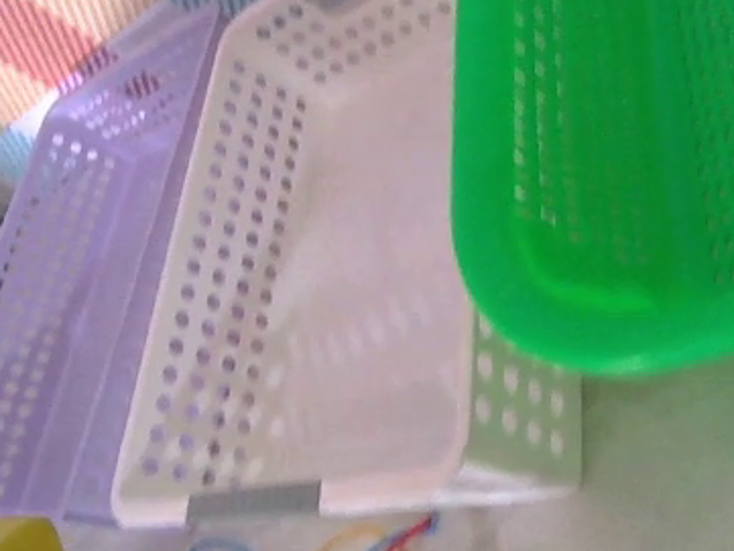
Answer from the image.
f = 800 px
the surface at (596, 454) range from camera - 0.299m.
the surface at (51, 141) range from camera - 0.689m.
the surface at (659, 3) range from camera - 0.347m.
the surface at (678, 137) range from camera - 0.316m.
the surface at (33, 41) range from camera - 0.683m.
the surface at (114, 273) range from camera - 0.673m.
